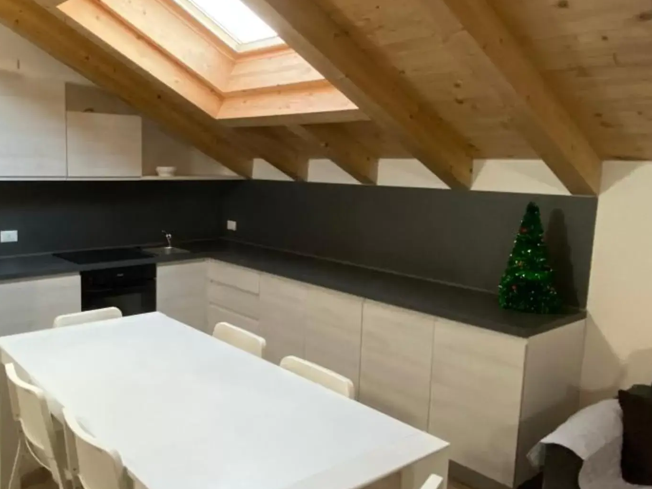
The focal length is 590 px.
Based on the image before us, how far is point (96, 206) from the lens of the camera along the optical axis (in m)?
4.32

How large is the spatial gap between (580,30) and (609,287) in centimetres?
148

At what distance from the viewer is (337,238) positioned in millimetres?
4444

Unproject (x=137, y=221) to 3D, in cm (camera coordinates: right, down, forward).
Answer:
(-159, -19, 460)

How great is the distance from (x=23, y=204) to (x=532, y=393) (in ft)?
11.2

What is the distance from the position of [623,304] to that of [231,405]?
86.8 inches

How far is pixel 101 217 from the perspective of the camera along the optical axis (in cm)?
437

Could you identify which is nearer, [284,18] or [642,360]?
[284,18]

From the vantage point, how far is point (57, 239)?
413 cm

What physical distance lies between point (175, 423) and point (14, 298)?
220 centimetres

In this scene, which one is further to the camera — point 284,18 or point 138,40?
point 138,40

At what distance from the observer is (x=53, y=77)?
3.80m

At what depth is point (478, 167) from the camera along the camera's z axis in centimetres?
368

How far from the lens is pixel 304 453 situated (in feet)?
5.56

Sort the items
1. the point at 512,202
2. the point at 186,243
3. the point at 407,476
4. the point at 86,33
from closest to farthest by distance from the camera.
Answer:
1. the point at 407,476
2. the point at 86,33
3. the point at 512,202
4. the point at 186,243

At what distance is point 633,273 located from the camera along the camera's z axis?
3241 millimetres

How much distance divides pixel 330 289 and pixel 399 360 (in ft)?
1.95

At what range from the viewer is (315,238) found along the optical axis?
459 cm

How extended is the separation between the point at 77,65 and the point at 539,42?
2.87m

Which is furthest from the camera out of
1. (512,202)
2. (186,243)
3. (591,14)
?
(186,243)

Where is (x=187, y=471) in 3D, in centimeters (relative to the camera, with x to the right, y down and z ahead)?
(-38, 60, 152)

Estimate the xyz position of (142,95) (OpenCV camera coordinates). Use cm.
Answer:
(-134, -107, 400)

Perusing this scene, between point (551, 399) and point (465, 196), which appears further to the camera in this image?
point (465, 196)
